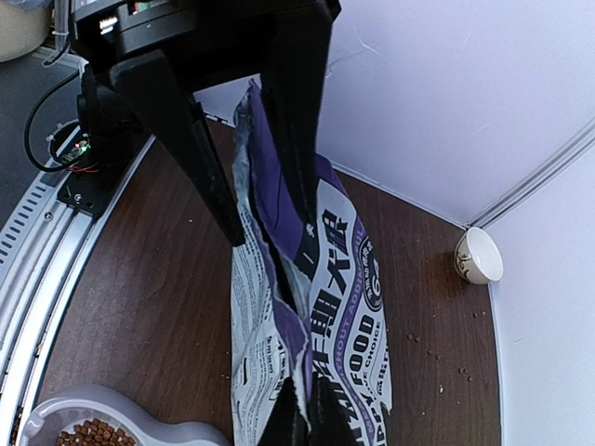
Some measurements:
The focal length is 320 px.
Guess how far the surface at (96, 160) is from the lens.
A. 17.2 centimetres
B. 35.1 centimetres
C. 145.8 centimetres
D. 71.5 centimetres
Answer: B
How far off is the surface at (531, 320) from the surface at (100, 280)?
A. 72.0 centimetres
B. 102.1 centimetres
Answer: A
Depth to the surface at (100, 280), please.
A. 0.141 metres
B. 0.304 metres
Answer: B
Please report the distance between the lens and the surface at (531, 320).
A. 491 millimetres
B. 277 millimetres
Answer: A
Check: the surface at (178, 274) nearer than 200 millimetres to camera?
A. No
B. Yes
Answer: A
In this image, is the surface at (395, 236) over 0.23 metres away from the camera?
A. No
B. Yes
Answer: B
